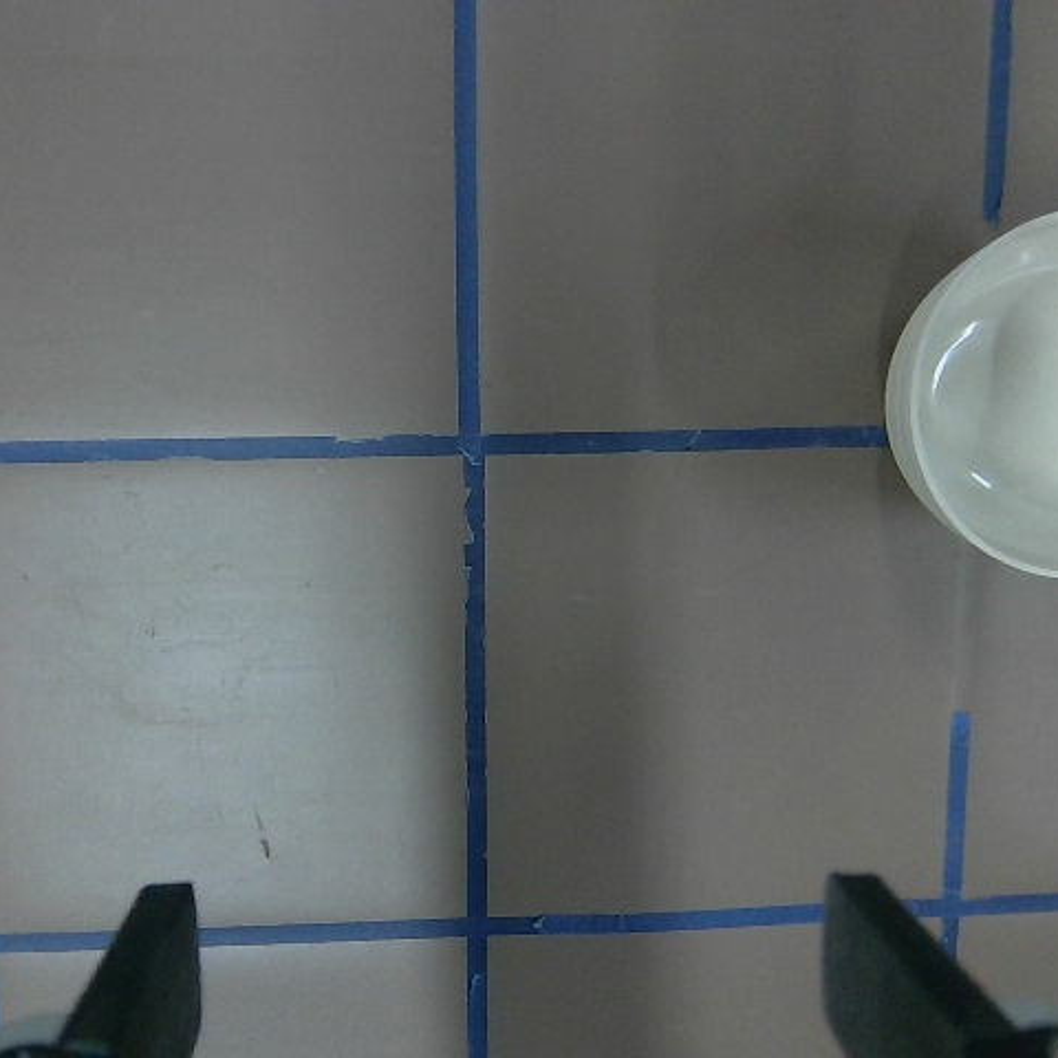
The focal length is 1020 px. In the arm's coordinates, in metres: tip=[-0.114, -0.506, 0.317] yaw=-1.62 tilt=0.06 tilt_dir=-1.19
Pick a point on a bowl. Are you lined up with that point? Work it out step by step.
Bowl: at (1003, 395)
Spot straight below the gripper: (422, 594)
Error right in the picture: about 0.273 m
Error up in the picture: about 0.087 m
Picture right, in the arm's axes = (cos(yaw), sin(yaw)) = (cos(-1.62), sin(-1.62)) = (-0.049, -0.999)
Picture up, in the arm's axes = (-sin(yaw), cos(yaw)) = (0.999, -0.049)
Move = error right * picture right + error up * picture up = 0.273 * (-0.049, -0.999) + 0.087 * (0.999, -0.049) = (0.074, -0.277) m
Target = tip + move = (-0.114, -0.506) + (0.074, -0.277) = (-0.040, -0.783) m
Length of the move = sqrt(0.074^2 + (-0.277)^2) = 0.287 m
Lined up (within 0.02 m)? 0.287 >= 0.02, so no
